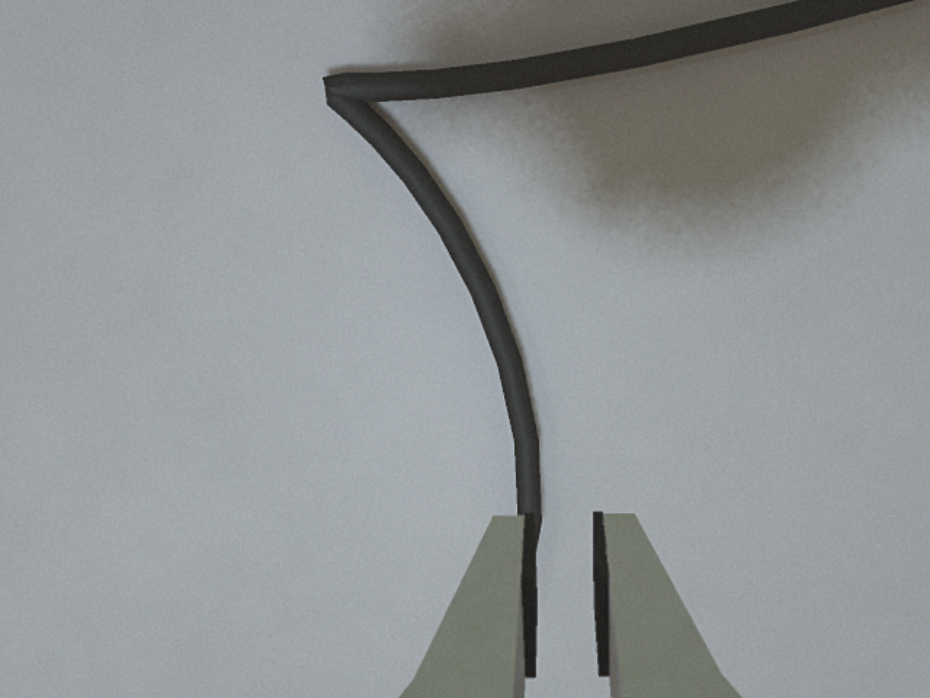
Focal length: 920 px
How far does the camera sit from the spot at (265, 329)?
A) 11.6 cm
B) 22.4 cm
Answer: B
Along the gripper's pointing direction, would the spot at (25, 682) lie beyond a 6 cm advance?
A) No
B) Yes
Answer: B
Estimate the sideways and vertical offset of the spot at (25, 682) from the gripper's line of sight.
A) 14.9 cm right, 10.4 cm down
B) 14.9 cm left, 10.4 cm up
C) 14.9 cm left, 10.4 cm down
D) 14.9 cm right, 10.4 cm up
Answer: C
